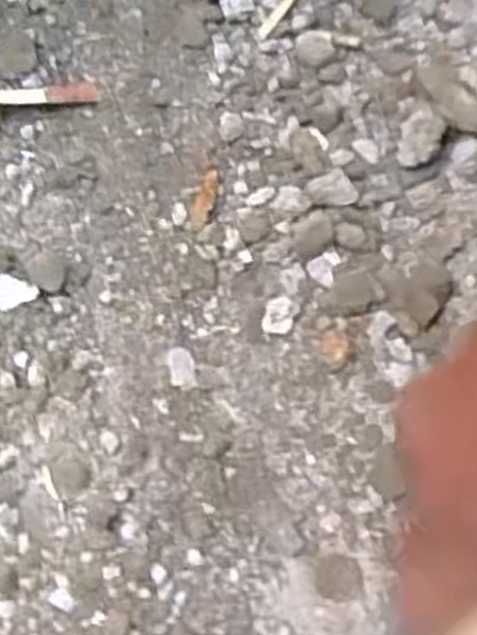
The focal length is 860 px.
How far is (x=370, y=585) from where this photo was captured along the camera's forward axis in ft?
1.530

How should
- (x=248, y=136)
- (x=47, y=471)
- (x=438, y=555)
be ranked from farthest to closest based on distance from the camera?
(x=248, y=136)
(x=47, y=471)
(x=438, y=555)

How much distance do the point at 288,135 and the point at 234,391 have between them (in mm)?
156

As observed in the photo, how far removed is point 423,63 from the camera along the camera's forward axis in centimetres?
53.4

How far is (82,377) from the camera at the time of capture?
0.478 meters

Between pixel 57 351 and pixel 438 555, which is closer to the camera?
pixel 438 555

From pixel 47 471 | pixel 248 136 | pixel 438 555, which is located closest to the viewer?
pixel 438 555

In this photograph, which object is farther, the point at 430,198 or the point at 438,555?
the point at 430,198

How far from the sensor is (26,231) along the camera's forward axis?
0.494 meters

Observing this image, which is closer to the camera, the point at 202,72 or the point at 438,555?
the point at 438,555

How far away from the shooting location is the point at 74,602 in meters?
0.441

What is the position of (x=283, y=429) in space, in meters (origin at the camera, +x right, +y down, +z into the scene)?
(0.024, 0.061, 0.486)

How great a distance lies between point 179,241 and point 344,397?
0.425ft

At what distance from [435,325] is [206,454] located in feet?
0.485

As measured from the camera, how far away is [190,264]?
500 mm

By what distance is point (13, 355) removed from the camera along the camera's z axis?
474 mm

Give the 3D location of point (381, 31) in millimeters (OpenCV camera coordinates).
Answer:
(91, -182, 533)

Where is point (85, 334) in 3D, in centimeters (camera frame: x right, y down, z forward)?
(-8.7, 0.9, 49.0)

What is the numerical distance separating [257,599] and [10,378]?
17.5 cm

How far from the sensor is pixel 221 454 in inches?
18.74

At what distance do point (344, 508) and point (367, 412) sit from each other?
5.3 cm

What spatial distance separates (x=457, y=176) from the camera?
53.0 centimetres

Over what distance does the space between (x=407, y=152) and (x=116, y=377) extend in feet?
0.708
